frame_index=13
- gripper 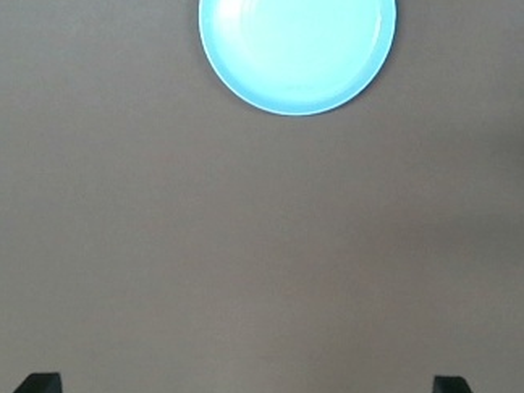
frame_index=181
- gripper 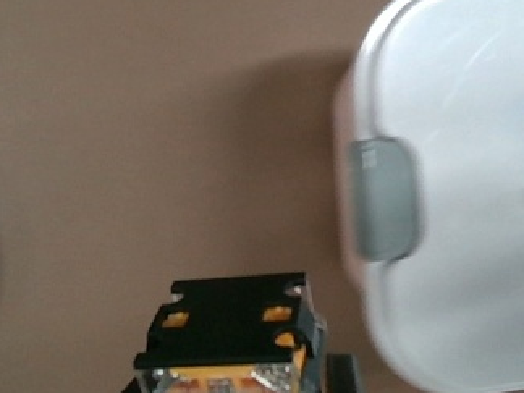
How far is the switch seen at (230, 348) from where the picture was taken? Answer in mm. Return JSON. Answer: {"result_mm": 120}
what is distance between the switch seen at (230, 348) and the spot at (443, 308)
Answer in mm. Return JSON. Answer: {"result_mm": 250}
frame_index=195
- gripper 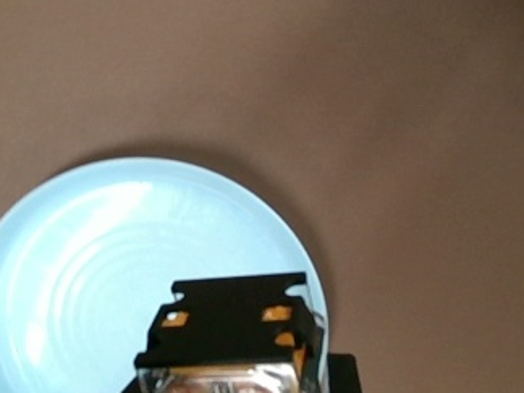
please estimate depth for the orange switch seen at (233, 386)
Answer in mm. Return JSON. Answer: {"result_mm": 118}
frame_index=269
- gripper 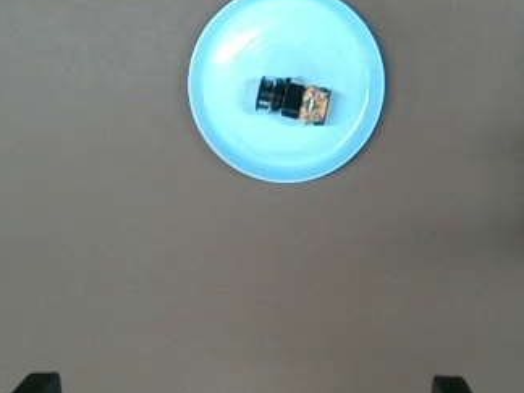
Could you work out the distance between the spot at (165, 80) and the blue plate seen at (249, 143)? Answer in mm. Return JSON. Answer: {"result_mm": 104}
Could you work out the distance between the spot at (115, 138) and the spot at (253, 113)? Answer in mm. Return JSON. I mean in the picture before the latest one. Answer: {"result_mm": 71}
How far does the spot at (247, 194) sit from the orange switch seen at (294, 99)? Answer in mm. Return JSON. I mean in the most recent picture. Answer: {"result_mm": 110}
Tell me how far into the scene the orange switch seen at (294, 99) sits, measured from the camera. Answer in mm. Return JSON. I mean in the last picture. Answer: {"result_mm": 584}
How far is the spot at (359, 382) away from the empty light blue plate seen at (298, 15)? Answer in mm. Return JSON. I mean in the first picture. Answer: {"result_mm": 391}
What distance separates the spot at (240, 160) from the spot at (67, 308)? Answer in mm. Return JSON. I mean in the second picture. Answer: {"result_mm": 166}
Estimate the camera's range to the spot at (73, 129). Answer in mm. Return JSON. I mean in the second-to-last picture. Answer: {"result_mm": 321}
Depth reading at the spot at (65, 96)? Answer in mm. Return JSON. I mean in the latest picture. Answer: {"result_mm": 632}
